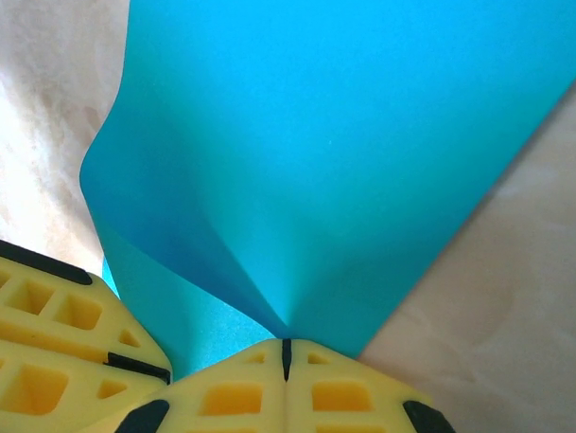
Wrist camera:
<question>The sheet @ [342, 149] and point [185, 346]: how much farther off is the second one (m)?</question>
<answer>Around 0.052 m, I think.</answer>
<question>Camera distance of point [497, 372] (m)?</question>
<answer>Roughly 0.064 m.</answer>
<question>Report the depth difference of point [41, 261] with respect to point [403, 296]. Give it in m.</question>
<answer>Something like 0.032 m.</answer>
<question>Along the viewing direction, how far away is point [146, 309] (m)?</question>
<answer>Close to 0.134 m.</answer>
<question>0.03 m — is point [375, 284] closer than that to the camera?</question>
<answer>no</answer>
